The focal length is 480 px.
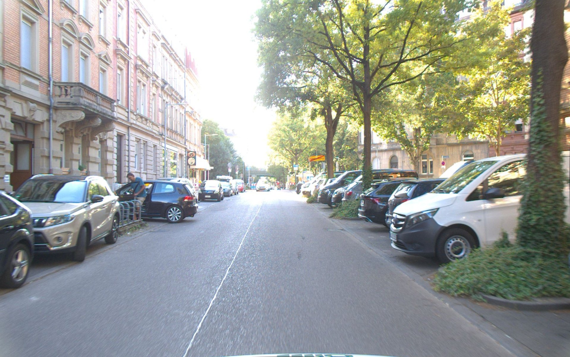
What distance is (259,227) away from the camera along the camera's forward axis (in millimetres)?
15060

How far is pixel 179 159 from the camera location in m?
48.6

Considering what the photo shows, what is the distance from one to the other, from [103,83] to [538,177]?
24.5 m

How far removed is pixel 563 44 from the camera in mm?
6285

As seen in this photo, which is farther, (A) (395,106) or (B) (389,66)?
(A) (395,106)

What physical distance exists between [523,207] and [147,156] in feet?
101

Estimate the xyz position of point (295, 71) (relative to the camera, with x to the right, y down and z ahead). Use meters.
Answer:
(0.36, -5.76, 27.77)

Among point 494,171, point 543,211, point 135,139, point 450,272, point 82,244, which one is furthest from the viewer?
point 135,139

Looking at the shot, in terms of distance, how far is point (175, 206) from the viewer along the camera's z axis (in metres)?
17.3

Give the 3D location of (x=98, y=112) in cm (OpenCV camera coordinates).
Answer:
(-857, -269, 2145)

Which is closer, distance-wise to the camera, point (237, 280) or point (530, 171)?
point (530, 171)

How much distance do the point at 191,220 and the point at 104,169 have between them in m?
10.2

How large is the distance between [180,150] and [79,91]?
26769 mm

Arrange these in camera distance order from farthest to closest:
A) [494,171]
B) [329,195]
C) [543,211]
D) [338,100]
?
[338,100] → [329,195] → [494,171] → [543,211]

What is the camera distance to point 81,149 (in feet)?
76.4

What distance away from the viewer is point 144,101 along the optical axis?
34.1m

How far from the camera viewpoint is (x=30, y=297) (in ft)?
21.7

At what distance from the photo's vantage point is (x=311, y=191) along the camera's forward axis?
120ft

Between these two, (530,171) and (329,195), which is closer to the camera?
(530,171)

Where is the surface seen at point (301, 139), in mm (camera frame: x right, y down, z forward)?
(1698, -5021, 69726)

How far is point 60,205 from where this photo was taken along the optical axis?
9.35 metres

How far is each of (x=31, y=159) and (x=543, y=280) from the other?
18.9 metres

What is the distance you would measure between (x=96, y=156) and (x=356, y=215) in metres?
14.2
